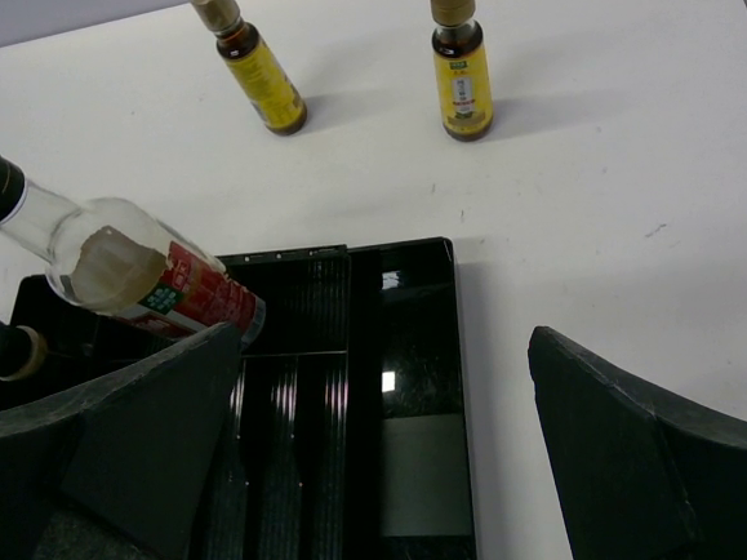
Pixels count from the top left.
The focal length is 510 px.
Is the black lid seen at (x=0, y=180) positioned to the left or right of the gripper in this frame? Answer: left
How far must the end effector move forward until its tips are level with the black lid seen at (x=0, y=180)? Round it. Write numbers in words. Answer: eight centimetres
